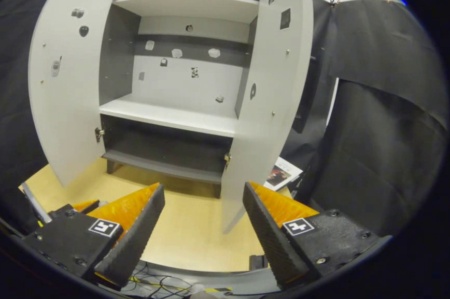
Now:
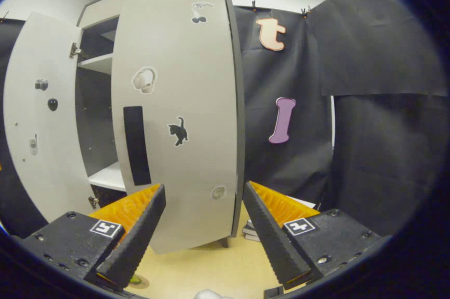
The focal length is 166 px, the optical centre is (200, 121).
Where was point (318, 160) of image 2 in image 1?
[311, 133]
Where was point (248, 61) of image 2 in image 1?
hidden
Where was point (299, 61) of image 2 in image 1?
[316, 40]
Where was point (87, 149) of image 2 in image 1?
[104, 78]
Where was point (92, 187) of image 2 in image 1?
[101, 116]
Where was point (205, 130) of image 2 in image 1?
moved
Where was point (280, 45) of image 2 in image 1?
hidden
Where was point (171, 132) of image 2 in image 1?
moved
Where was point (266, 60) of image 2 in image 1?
hidden
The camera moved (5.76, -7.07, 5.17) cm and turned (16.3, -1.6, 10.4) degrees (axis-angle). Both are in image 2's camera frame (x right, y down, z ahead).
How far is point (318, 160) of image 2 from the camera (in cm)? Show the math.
Same point in image 1: (311, 133)
Lens distortion: too large to triangulate
Depth ≈ 87.4 cm
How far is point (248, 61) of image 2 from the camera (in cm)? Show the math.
Same point in image 1: hidden, so can't triangulate
Depth ≈ 88.1 cm
